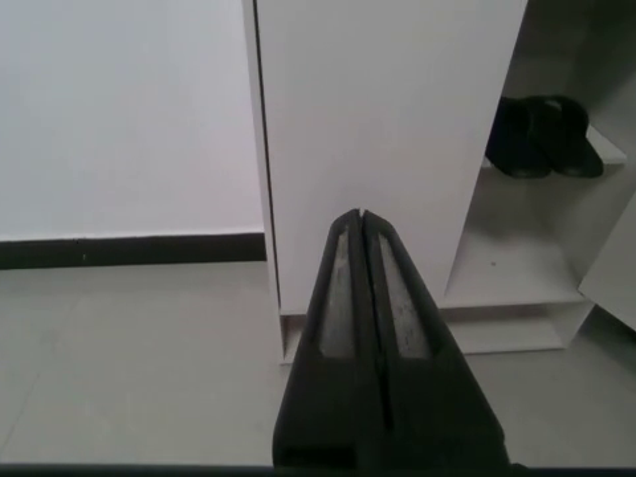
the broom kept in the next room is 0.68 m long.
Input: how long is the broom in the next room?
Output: the broom is 0.68 m long.
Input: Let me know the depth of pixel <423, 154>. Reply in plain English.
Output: The camera sees pixel <423, 154> at a depth of 461 millimeters.
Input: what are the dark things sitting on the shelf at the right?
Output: dark slippers or sandals
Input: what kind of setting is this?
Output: it's indoors, with a pale floor, a white wall and a white cabinet.
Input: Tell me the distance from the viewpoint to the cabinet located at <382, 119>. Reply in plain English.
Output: The cabinet located at <382, 119> appears at a camera distance of 430 millimeters.
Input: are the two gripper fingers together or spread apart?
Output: they're together, with the tips about touching.
